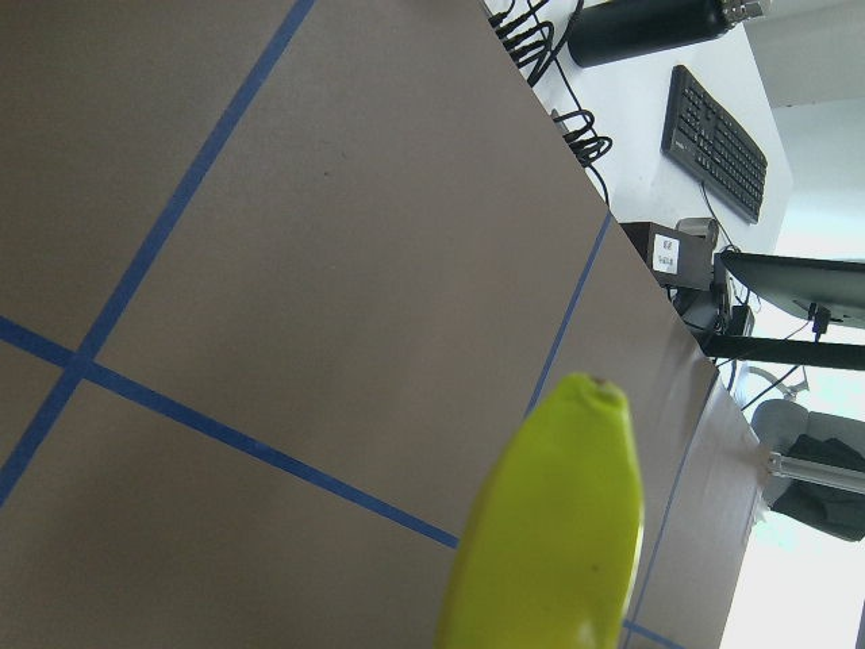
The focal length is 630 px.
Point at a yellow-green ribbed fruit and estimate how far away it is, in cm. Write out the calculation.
Location: (542, 575)
Opposite edges: (474, 502), (639, 546)
Apparent size = sqrt((639 - 474)**2 + (546 - 502)**2) = 171 px
True size ~ 3.3 cm
Depth = focal length * true size / apparent size = 630 * 3.3 / 171 = 12.2 cm
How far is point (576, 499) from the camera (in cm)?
12.1
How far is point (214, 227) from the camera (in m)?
0.38
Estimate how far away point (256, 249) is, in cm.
40.4
